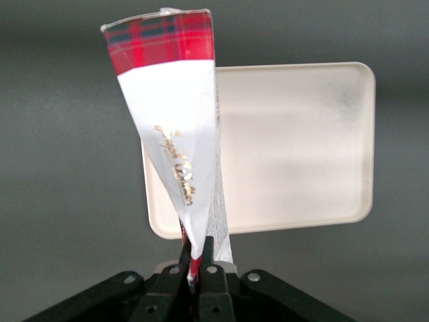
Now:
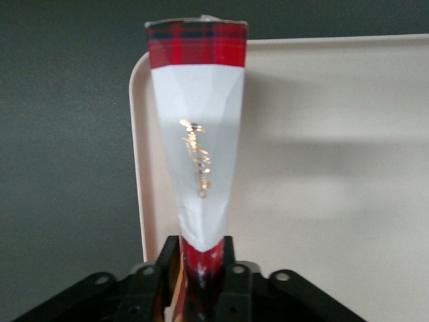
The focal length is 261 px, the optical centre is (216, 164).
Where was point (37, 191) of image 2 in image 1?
[83, 150]
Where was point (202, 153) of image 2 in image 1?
moved
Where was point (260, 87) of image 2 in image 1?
hidden
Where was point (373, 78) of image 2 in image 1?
[258, 86]
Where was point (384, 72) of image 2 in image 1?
[263, 83]
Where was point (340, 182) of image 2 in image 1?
[246, 139]
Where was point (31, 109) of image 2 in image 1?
[81, 104]
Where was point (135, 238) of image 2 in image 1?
[139, 174]
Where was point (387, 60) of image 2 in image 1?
[264, 77]
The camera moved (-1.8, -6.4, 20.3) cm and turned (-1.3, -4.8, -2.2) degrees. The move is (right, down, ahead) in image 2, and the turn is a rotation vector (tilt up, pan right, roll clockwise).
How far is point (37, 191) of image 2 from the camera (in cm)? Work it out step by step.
Match in image 1: (83, 150)
Lens distortion: small
Corrected for the turn = (83, 150) rotated by (1.3, 4.8, 2.2) degrees = (110, 140)
Parallax in x = 110 − 37 = 73 px
Pixels from centre = 110 − 216 = -106 px
Depth = (focal length × move right − pixels from centre × move ahead) ÷ parallax = (261 × (-1.8) − (-106) × 20.3) ÷ 73 = (-469.8 − (-2151.8)) ÷ 73 = 1682 ÷ 73 = 23.0 cm
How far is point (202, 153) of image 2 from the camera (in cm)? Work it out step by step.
Match in image 1: it moved, so can't triangulate
Estimated depth ≈ 10.9 cm
